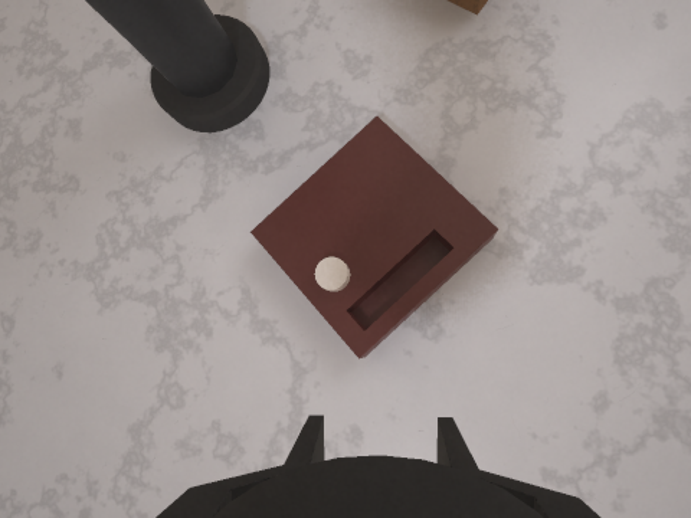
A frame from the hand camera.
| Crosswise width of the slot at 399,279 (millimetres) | 17 |
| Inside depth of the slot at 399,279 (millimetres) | 18 |
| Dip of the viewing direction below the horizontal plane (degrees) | 74 |
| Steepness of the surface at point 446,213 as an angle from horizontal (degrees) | 0 |
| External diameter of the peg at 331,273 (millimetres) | 20 |
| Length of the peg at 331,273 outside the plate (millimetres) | 8 |
